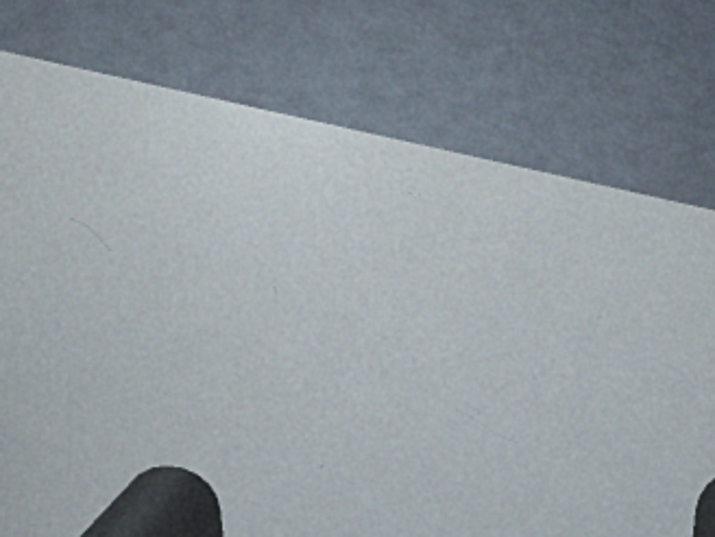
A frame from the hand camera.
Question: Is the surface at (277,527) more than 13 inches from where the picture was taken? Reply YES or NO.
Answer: NO

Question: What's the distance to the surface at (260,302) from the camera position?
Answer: 22.6 centimetres

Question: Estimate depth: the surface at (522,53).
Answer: 170.8 centimetres

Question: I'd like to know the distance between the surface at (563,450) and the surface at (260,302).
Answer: 10.8 centimetres

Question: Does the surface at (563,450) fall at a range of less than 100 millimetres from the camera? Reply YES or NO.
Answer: NO

